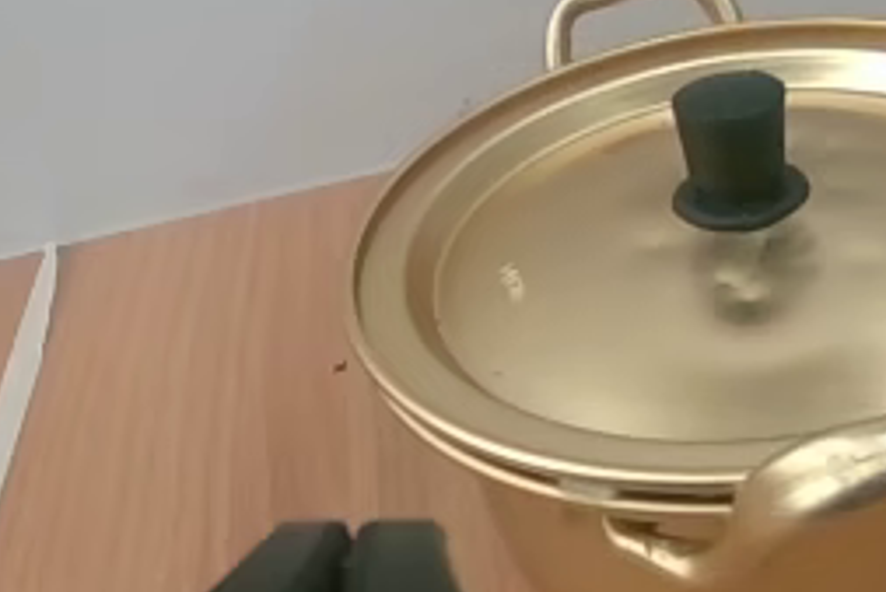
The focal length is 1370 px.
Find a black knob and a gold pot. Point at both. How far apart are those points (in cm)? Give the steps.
Black knob: pixel (744, 183), depth ≈ 27.3 cm
Gold pot: pixel (775, 313), depth ≈ 25.4 cm
Difference in the image plane ≈ 2.6 cm
Depth difference = 27.3 − 25.4 = 1.9 cm
Straight-line distance = √(difference in the image plane² + depth difference²) = √(2.6² + 1.9²) = 3.2 cm
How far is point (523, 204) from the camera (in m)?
0.31
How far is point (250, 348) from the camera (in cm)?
42.2
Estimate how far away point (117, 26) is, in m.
0.46
